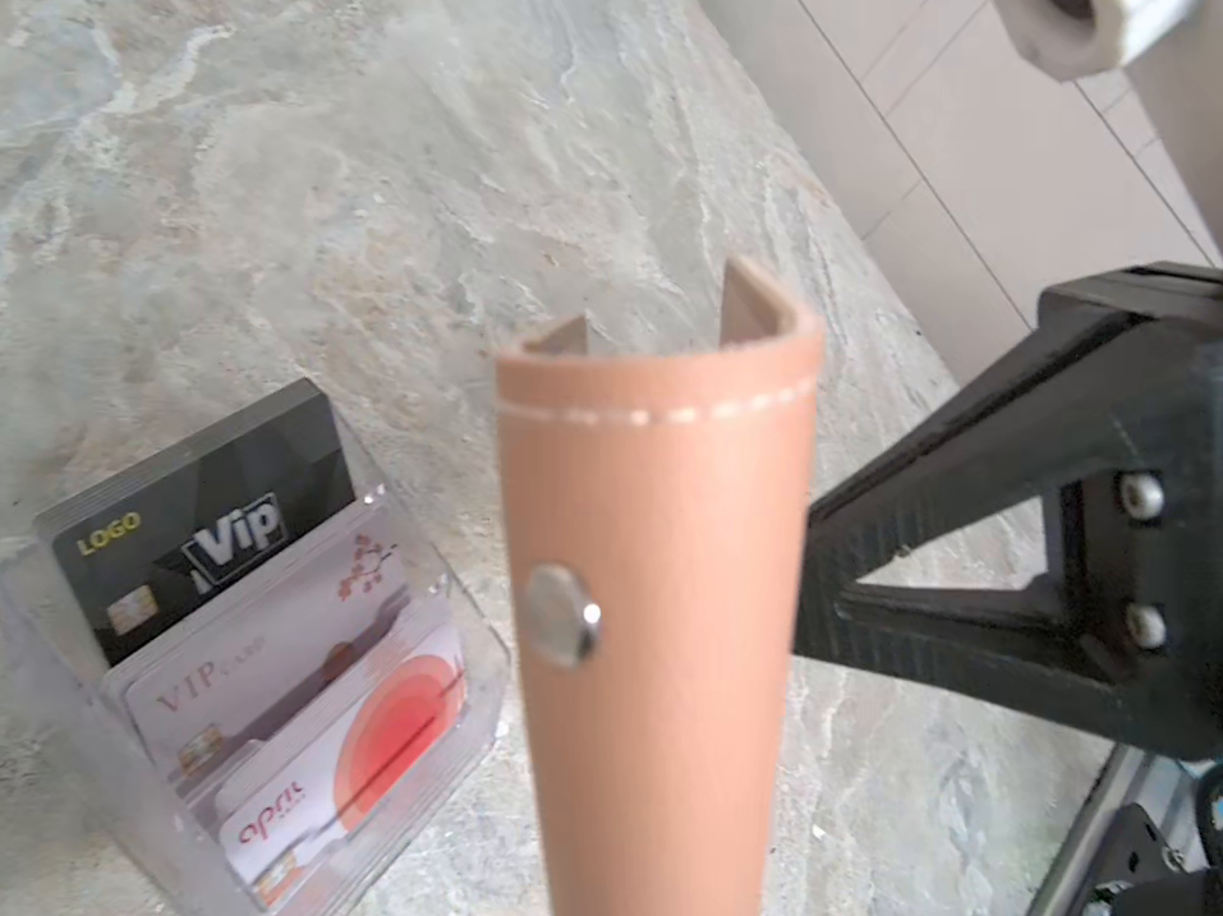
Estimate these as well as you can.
Input: In the picture, is moving to the pink VIP credit card at (272, 639) from the centre a move towards or away from the right edge? Format: JSON
Output: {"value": "away from"}
Input: For someone facing the lens head-on, which arm, right or left, could reach the black VIP card at (212, 506) without crossing their body? Format: JSON
Output: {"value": "right"}
